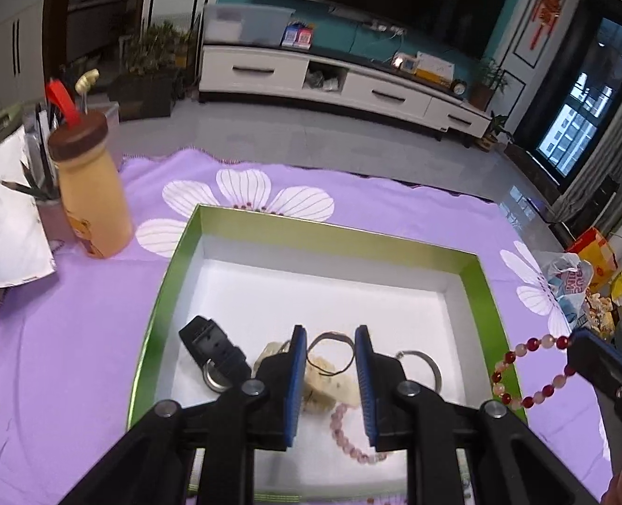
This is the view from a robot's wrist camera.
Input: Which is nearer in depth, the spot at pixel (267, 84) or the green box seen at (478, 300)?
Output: green box seen at (478, 300)
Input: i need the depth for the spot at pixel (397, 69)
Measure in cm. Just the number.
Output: 159.0
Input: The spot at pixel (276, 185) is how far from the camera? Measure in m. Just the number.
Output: 0.380
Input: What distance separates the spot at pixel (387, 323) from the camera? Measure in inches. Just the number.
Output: 10.8
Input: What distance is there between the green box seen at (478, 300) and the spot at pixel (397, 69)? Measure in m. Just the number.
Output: 1.903
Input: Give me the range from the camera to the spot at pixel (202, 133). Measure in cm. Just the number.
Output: 127.4
